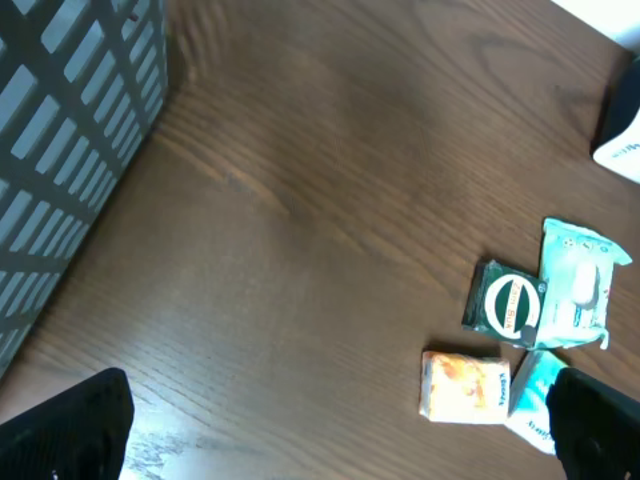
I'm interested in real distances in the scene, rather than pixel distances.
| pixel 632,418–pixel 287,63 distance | 38.4 centimetres |
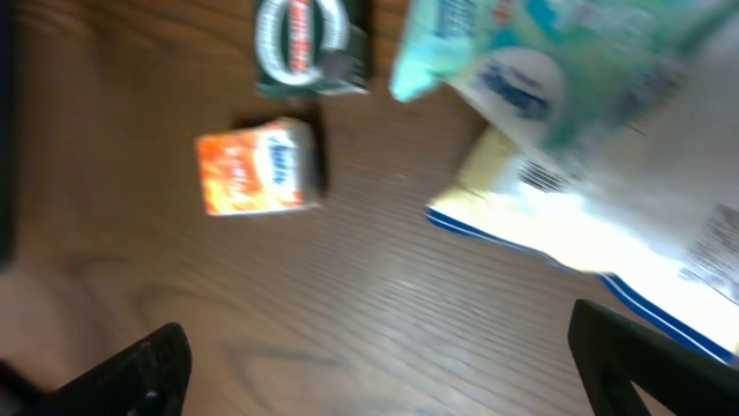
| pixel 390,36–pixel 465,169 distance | 9.6 centimetres |
